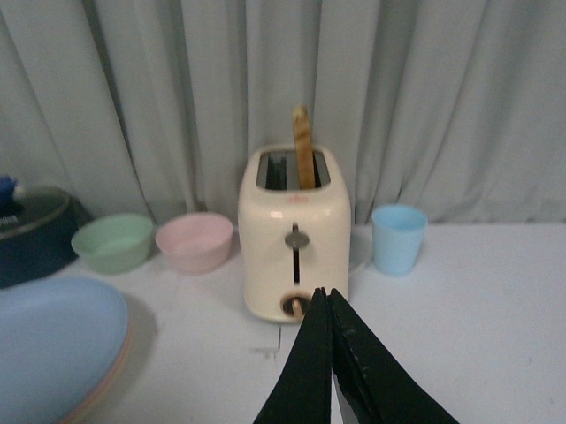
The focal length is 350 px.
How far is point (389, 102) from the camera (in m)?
0.507
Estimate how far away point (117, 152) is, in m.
0.538
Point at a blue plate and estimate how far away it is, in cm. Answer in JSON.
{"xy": [64, 326], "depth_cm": 42.7}
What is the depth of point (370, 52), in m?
0.446
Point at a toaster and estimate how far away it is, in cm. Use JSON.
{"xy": [294, 229], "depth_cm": 35.7}
